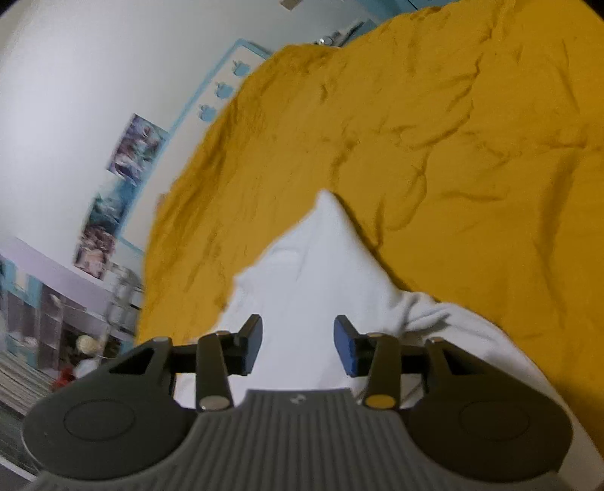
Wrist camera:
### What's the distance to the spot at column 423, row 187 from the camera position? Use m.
0.225 m, roughly.

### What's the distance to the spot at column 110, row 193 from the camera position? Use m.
1.561 m, roughly.

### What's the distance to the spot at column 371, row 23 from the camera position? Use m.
1.176 m, roughly.

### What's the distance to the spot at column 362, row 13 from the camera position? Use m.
1.399 m, roughly.

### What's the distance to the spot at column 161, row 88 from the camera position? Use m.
1.363 m, roughly.

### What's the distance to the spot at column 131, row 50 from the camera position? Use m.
1.175 m, roughly.

